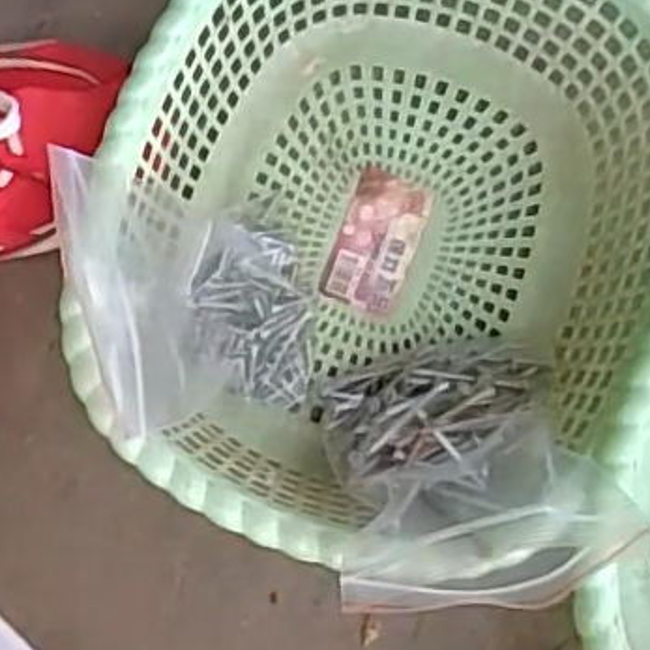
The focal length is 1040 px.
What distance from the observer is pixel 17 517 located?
1.475 ft

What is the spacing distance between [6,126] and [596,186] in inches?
10.13

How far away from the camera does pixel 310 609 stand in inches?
17.76

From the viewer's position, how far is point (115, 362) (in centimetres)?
36.9

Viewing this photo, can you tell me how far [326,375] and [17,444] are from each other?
0.141 metres

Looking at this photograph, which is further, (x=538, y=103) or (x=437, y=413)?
(x=538, y=103)

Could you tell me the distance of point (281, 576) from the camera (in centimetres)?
45.4

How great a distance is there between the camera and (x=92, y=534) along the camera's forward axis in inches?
17.82

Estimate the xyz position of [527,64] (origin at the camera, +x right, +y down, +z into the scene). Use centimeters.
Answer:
(9.3, -12.0, 48.5)

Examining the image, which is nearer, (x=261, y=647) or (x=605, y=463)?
(x=605, y=463)

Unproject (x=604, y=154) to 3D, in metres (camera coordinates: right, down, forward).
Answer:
(0.123, -0.076, 0.470)

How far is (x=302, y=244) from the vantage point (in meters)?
0.466

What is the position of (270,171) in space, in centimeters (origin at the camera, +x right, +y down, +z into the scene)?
(-2.5, -7.1, 47.8)

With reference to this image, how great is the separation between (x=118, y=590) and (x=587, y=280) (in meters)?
0.245

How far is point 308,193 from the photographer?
18.74 inches

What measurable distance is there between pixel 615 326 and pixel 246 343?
15.5cm

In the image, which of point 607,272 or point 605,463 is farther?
point 607,272

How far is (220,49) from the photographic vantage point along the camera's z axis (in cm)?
44.9

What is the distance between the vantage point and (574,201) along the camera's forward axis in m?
0.479

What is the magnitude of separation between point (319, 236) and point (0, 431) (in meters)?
0.166

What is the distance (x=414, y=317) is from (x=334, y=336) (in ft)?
0.122
